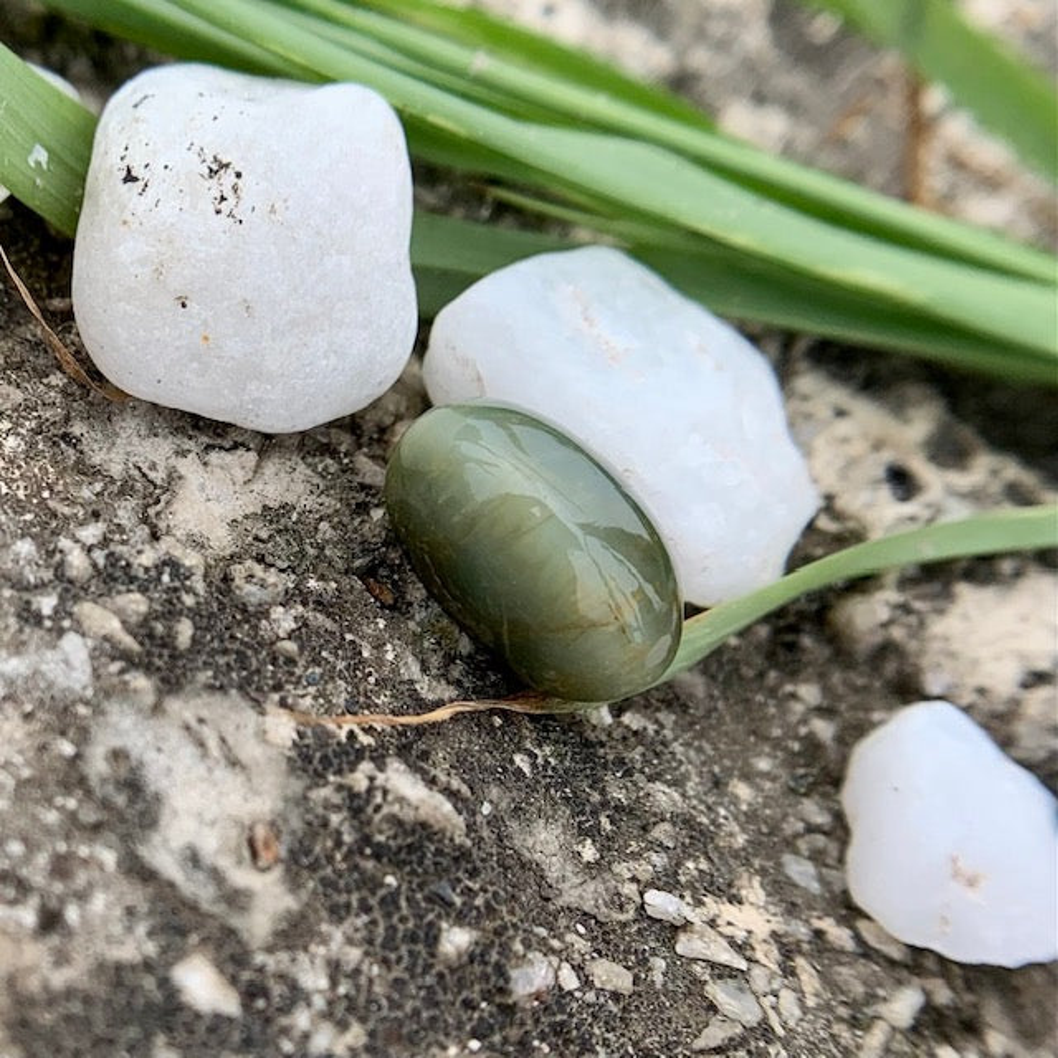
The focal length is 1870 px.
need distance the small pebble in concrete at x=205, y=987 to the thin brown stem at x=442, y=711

About 1.8 centimetres.

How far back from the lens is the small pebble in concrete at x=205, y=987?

About 7.9 centimetres.

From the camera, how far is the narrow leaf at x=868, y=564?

About 10.0 centimetres.

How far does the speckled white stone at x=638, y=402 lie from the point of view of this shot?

About 9.7 centimetres.

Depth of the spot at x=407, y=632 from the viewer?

About 9.3 centimetres.

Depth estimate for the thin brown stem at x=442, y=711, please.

About 9.0 centimetres.

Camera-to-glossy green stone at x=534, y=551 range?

About 8.9 centimetres.

